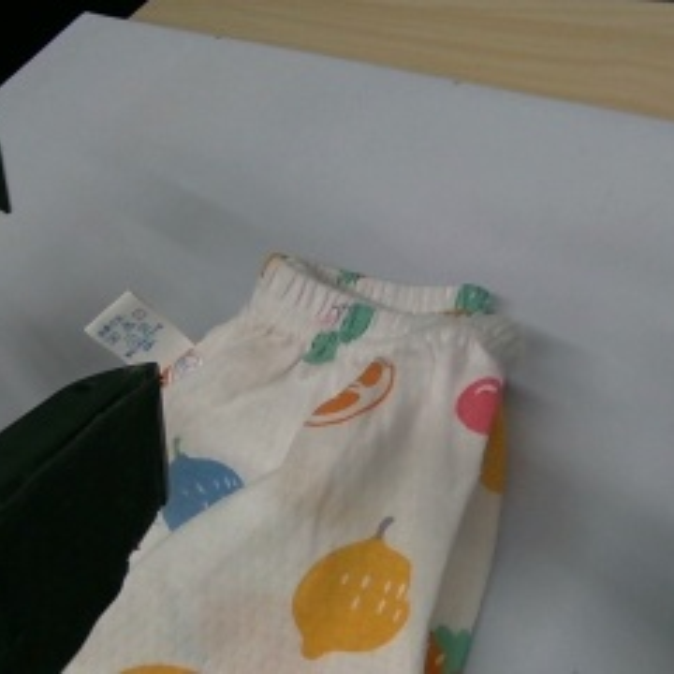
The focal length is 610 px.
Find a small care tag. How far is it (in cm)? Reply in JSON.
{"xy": [130, 329], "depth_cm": 20.2}
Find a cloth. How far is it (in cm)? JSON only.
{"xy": [313, 560], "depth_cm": 15.1}
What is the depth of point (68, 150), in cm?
38.0
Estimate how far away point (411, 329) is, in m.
0.177
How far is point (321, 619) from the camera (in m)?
0.152
